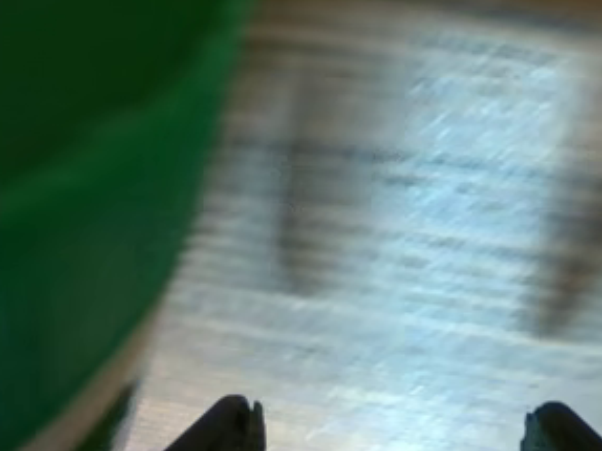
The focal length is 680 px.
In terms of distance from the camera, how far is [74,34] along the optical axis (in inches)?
2.88

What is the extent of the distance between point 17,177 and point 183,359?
6.0 cm

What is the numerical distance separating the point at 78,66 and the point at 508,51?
0.151ft

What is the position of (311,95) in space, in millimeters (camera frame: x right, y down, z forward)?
(1, -16, 82)

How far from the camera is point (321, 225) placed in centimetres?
9.7

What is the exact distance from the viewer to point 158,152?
8.3cm

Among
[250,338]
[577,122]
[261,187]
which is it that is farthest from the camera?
[250,338]

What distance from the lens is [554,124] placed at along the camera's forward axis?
0.075 m

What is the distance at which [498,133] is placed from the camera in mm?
78

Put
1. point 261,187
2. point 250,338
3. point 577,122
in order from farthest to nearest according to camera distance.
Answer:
point 250,338 > point 261,187 > point 577,122

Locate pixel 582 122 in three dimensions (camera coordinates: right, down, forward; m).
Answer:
(0.032, -0.012, 0.074)

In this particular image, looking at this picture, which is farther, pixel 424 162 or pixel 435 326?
pixel 435 326

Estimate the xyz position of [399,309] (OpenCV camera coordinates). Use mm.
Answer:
(16, 13, 106)

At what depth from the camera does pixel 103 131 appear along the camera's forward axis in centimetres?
7.9

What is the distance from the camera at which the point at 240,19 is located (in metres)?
0.074

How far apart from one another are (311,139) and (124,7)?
0.027 m

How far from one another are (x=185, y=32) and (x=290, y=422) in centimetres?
8.9

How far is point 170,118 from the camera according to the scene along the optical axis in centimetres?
8.0

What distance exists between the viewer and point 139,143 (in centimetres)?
8.1

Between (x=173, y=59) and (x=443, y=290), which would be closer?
(x=173, y=59)

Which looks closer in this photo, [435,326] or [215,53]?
[215,53]

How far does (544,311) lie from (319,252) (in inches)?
1.36
